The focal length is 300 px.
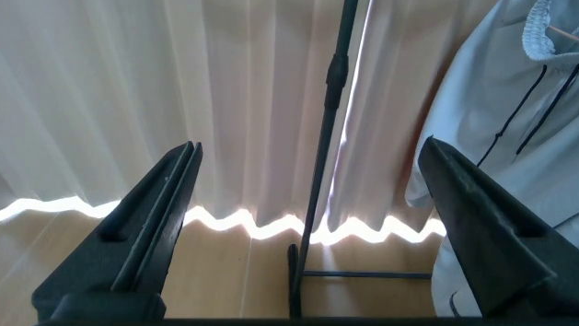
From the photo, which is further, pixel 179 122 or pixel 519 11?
pixel 179 122

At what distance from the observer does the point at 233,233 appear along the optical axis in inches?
45.71

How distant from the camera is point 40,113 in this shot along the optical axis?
88.3 cm

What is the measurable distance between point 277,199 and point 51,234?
0.867 meters

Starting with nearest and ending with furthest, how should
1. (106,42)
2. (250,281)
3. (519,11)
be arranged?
(519,11), (106,42), (250,281)

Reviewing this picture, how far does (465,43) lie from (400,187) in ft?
1.734

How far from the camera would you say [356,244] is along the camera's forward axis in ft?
3.794

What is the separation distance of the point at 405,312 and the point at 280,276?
1.417 feet

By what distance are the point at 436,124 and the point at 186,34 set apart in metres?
0.643

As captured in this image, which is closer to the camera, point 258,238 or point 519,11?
point 519,11

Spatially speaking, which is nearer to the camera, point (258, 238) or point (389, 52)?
point (389, 52)

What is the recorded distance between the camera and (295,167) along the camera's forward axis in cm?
104.0

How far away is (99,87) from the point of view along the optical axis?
32.28 inches

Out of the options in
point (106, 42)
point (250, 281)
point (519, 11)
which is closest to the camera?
point (519, 11)

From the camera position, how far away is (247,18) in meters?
0.708

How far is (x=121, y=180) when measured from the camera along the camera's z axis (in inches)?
42.33

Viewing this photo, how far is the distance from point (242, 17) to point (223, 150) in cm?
42.4

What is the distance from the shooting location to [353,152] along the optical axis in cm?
93.3

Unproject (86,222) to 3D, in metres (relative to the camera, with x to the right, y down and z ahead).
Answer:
(-0.800, 0.234, 1.150)

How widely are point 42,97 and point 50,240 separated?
1.850 ft

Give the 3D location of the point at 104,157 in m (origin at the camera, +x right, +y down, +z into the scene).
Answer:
(-0.632, -0.017, 1.002)

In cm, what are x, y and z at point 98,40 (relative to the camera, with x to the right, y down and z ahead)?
(-47.7, -30.5, 72.8)

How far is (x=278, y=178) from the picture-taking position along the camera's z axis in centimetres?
105.0
